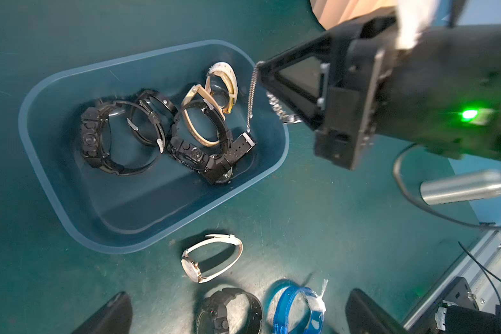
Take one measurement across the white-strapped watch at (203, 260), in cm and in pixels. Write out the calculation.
Physical size ≈ 6.8 cm
Edges: (186, 273), (237, 238)
Apparent size = sqrt((237 - 186)^2 + (273 - 238)^2) = 62 px
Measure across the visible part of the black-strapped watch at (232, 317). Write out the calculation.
Physical size ≈ 7.7 cm
Edges: (196, 317), (262, 317)
Apparent size = 262 - 196 = 66 px
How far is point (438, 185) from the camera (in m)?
0.420
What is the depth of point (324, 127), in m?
0.137
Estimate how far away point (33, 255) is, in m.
0.201
